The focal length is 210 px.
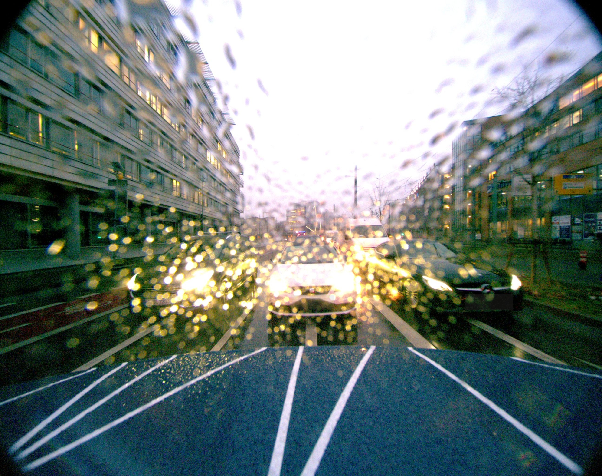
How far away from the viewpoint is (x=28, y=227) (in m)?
10.0

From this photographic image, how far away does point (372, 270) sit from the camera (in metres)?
6.49

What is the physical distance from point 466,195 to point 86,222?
70834mm

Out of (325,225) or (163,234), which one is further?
(325,225)

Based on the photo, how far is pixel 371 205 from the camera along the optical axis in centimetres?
1721

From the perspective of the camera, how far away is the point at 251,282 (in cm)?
740

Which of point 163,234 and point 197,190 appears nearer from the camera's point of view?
point 163,234

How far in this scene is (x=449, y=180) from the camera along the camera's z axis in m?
65.9

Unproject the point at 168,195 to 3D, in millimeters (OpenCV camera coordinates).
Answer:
(-12312, -4135, 19532)

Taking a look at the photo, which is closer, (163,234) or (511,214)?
(163,234)

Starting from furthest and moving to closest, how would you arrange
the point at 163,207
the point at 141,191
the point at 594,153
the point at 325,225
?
1. the point at 325,225
2. the point at 594,153
3. the point at 163,207
4. the point at 141,191

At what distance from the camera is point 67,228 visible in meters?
11.2

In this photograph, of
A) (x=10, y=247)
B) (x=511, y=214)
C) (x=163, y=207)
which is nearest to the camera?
(x=10, y=247)

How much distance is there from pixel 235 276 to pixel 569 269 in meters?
15.7

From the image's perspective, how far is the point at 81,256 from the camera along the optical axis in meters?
12.1

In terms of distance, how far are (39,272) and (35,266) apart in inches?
12.3

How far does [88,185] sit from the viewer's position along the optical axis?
11.7 m

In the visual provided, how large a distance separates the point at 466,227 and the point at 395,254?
60.4 m

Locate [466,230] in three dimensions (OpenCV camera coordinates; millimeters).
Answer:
(40386, -2337, 51786)

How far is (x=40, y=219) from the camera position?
1088 cm

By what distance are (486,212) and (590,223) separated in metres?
21.8

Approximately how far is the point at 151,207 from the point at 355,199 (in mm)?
20337

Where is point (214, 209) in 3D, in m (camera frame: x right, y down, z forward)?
(-13.17, -4.58, 31.75)
